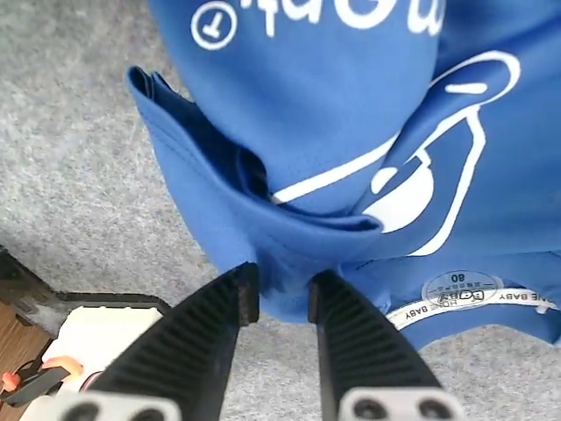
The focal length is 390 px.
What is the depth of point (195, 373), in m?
0.09
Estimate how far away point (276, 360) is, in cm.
24.7
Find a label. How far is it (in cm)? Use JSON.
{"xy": [460, 289], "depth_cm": 19.3}
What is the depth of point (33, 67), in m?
0.16
